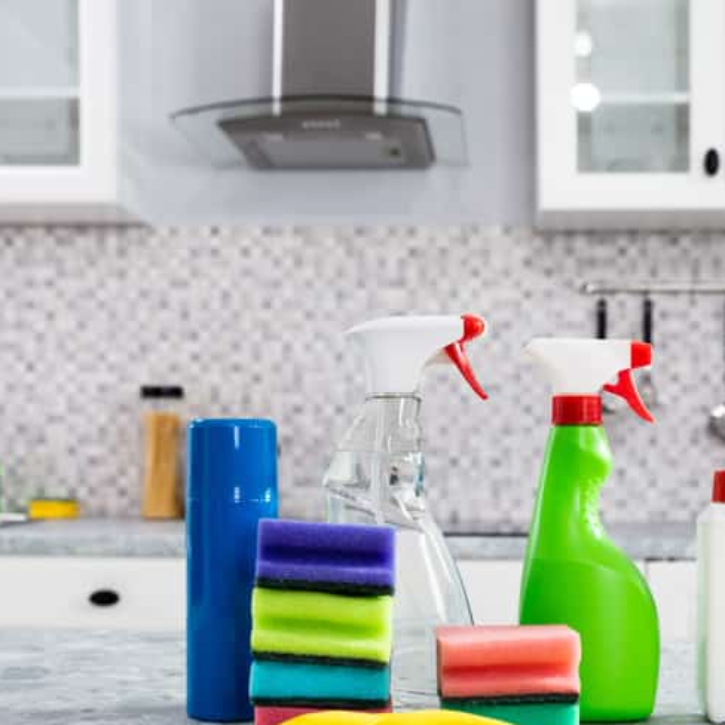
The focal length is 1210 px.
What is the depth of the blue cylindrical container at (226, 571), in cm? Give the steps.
Edges: (232, 416), (232, 723)
Real span ~ 23.5 cm
Apparent span = 723 - 416 = 307 px
Distance = focal length * real span / apparent span = 1210 * 23.5 / 307 = 92.6 cm
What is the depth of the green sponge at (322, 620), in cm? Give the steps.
Edges: (251, 620), (392, 630)
Real span ~ 9.2 cm
Apparent span = sqrt((392 - 251)**2 + (630 - 620)**2) = 141 px
Distance = focal length * real span / apparent span = 1210 * 9.2 / 141 = 79.0 cm
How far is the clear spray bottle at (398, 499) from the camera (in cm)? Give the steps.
Edges: (420, 315), (397, 702)
Real span ~ 29.6 cm
Apparent span = sqrt((420 - 397)**2 + (702 - 315)**2) = 388 px
Distance = focal length * real span / apparent span = 1210 * 29.6 / 388 = 92.3 cm
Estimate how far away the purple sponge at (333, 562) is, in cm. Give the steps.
Edges: (256, 552), (395, 561)
Real span ~ 9.2 cm
Apparent span = sqrt((395 - 256)**2 + (561 - 552)**2) = 139 px
Distance = focal length * real span / apparent span = 1210 * 9.2 / 139 = 80.1 cm
